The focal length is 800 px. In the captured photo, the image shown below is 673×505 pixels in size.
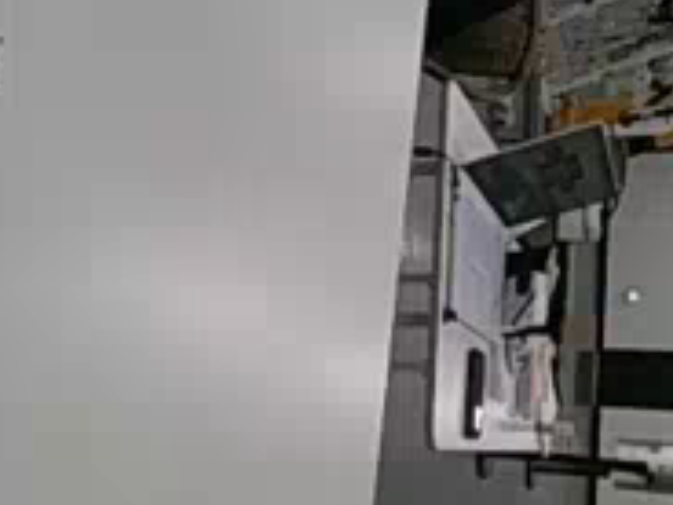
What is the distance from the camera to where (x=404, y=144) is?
74.8cm

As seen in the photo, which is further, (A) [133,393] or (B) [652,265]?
(B) [652,265]

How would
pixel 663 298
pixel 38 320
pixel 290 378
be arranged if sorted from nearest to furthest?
pixel 38 320 < pixel 290 378 < pixel 663 298

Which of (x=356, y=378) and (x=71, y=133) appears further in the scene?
(x=356, y=378)

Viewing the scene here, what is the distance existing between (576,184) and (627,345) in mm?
8515

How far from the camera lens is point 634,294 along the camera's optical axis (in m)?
9.274

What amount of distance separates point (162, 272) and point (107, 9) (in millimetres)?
133

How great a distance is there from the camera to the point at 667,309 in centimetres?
913.7

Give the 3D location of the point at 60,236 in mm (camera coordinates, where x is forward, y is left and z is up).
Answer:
(360, 124, 7)

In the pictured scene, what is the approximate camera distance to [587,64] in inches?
209.22

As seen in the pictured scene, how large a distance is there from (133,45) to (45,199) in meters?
0.104

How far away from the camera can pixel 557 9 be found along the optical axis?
500.5 centimetres

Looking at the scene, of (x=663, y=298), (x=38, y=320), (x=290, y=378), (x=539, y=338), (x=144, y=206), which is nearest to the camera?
(x=38, y=320)

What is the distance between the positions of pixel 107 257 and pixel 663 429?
9.850 m

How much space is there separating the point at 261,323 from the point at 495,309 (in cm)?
105.4

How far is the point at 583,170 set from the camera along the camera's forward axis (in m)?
1.351

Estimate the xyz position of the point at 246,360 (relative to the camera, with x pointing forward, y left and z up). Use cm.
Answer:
(50.0, 5.6, -6.9)

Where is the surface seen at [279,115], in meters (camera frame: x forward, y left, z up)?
(0.548, 0.038, 0.092)

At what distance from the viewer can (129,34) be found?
1.340 feet

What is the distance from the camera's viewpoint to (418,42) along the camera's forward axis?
0.786 metres

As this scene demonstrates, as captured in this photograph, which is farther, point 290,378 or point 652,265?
point 652,265

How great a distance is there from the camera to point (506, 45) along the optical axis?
1.697 m

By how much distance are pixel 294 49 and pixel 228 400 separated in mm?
250
